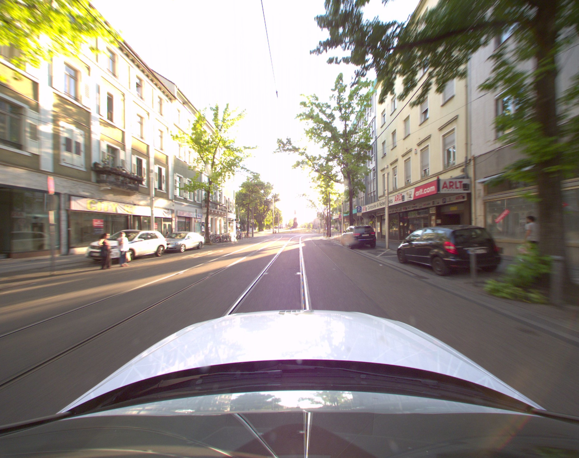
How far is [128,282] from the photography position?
6558mm

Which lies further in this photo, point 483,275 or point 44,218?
point 44,218

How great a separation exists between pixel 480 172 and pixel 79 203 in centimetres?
2275

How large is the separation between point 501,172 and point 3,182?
62.6 ft

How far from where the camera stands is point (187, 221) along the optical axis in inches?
1065

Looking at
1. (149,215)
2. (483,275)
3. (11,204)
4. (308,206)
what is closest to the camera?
(483,275)

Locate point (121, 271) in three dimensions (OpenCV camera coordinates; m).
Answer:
(-6.86, 1.70, 8.63)

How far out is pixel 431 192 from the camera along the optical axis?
12476 millimetres

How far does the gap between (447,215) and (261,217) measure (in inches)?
2674

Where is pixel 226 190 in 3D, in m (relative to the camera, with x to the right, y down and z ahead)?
(-12.67, -6.86, 41.01)

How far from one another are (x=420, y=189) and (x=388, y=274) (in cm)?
870

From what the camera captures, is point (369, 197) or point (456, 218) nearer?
point (456, 218)

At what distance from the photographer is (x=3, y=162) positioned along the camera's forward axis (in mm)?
9803

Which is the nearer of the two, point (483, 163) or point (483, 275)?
point (483, 275)

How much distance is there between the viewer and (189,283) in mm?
6382

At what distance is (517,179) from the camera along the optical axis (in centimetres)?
508

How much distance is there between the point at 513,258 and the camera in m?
4.87

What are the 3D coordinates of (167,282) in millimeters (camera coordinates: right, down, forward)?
(-3809, 1616, 6533)

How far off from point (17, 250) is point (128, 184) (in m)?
6.93

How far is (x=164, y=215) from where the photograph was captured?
21264 mm

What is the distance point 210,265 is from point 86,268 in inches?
212

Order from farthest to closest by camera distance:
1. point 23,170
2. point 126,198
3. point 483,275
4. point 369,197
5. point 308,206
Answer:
point 308,206, point 369,197, point 126,198, point 23,170, point 483,275

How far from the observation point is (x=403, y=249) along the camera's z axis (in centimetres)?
940
